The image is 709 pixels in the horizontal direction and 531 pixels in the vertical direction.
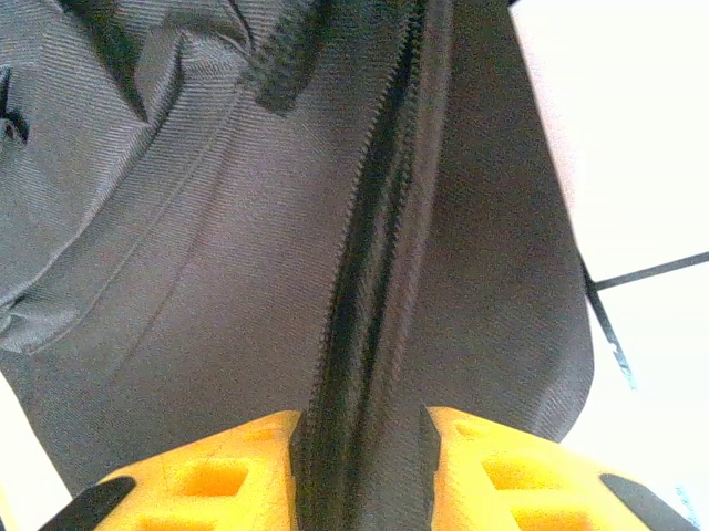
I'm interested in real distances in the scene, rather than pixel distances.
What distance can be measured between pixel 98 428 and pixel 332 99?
0.207 m

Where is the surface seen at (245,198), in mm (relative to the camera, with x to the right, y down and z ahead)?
(-41, -27, 165)

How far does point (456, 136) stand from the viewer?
14.0cm

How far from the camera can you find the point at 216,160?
0.532 feet

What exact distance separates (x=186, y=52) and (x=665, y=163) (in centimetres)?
15.8

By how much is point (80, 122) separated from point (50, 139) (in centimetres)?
2.2

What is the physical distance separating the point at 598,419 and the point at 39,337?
0.266 m

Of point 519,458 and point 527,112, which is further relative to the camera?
point 527,112

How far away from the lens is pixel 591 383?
0.495 ft

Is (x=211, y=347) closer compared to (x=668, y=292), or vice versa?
(x=668, y=292)

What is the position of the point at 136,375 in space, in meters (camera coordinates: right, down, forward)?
(-0.105, 0.051, 0.211)

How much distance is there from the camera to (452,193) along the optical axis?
14.3cm

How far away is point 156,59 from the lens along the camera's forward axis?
0.495ft

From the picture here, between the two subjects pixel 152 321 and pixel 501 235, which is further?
pixel 152 321

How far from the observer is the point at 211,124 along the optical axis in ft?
0.517

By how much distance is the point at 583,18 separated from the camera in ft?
0.435

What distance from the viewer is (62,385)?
0.232 meters
